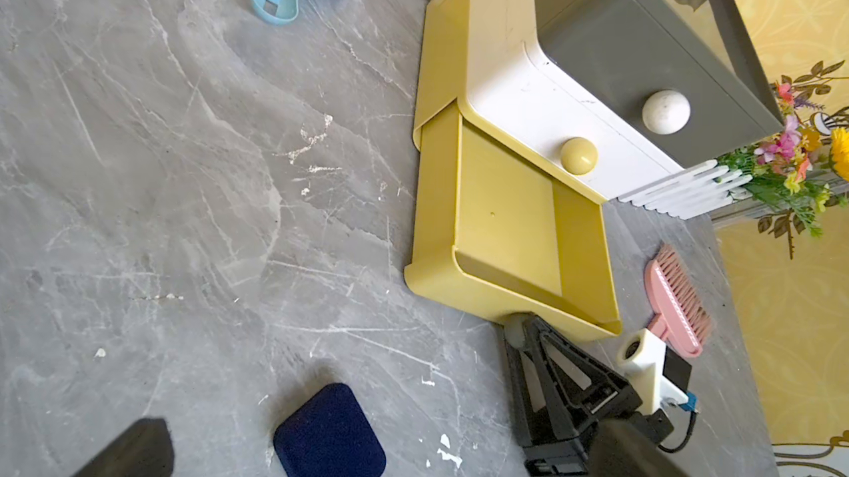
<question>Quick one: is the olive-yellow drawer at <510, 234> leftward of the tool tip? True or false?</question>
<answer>False</answer>
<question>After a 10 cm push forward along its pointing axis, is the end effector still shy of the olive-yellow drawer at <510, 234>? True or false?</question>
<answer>True</answer>
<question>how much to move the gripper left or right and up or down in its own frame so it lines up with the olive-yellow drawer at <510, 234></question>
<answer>Right: 13.6 cm, down: 14.7 cm</answer>
